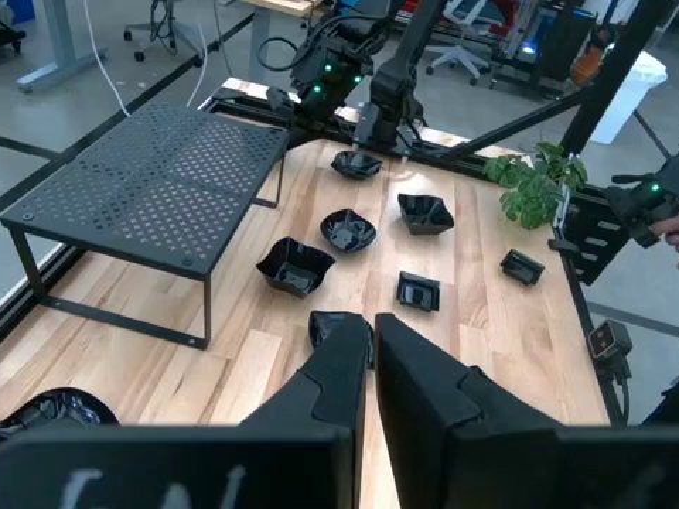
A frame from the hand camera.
Operator: To bring the small black plate @ column 296, row 263 to the small green plant, is the motion to the right or to the left in the image?
Robot: right
Operator: The small black plate @ column 296, row 263 wider than 3 cm? True or false?
Robot: true
